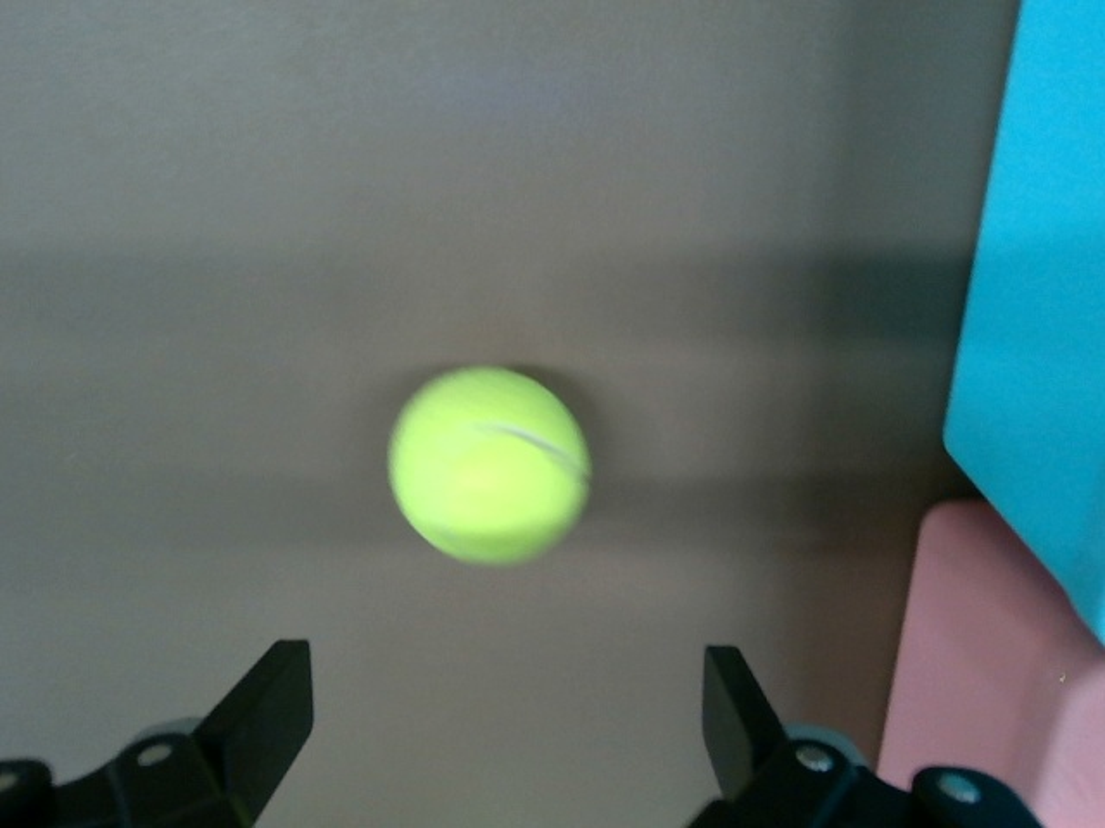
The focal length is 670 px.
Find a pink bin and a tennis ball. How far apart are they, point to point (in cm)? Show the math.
Pink bin: pixel (985, 692), depth ≈ 22.3 cm
Tennis ball: pixel (492, 463), depth ≈ 21.7 cm
Gap in the image plane ≈ 18.3 cm
Depth gap = 22.3 - 21.7 = 0.6 cm
Total distance = √(gap in the image plane² + depth gap²) = √(18.3² + 0.6²) = 18.3 cm
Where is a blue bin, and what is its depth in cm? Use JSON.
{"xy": [1045, 311], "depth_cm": 19.1}
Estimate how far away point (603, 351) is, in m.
0.260
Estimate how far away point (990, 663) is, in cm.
22.0
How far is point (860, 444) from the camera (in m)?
0.273
